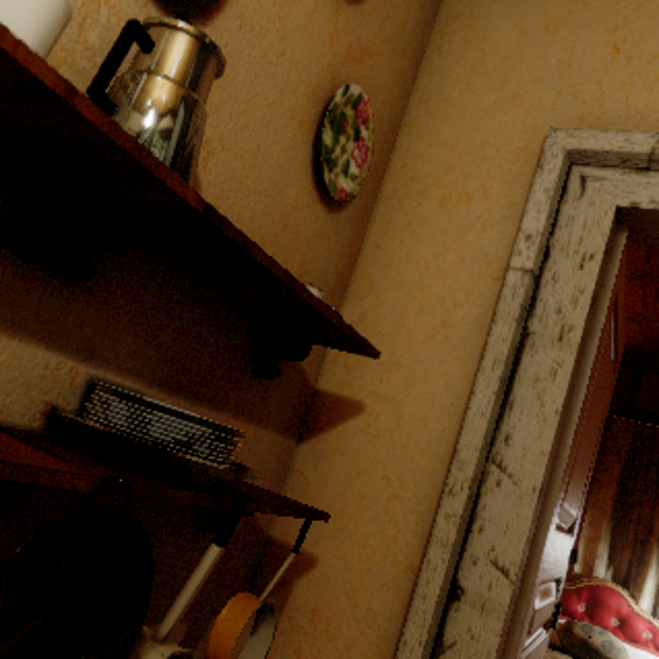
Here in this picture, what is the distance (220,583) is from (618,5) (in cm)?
194

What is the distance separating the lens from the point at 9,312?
3.19 ft

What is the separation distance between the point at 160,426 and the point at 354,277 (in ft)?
3.60

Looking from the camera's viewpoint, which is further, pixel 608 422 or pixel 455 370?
pixel 608 422

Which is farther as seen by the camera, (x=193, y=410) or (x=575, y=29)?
(x=575, y=29)

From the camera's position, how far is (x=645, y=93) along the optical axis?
185 centimetres

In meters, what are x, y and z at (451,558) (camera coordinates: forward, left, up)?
(1.64, -0.29, -0.56)

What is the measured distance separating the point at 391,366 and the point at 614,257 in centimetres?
67

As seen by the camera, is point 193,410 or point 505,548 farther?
point 505,548

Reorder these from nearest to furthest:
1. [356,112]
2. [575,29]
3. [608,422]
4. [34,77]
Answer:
[34,77] → [356,112] → [575,29] → [608,422]

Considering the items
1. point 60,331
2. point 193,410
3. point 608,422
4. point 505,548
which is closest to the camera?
point 60,331

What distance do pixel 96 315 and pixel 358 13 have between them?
3.63ft

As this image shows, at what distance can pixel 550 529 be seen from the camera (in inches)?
68.7

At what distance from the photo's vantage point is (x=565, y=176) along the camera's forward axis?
1854mm

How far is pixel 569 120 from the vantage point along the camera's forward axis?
1907mm

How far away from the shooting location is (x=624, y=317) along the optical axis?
2.47m

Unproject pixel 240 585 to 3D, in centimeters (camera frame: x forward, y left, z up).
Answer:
(179, 25, -71)

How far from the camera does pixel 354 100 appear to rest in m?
1.76

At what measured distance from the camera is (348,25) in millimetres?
1701

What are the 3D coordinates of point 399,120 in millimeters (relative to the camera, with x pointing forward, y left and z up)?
(2096, -210, 648)

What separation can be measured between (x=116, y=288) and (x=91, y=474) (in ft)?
1.42

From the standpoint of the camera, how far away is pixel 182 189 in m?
0.85

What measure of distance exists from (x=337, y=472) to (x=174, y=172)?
1.14 metres
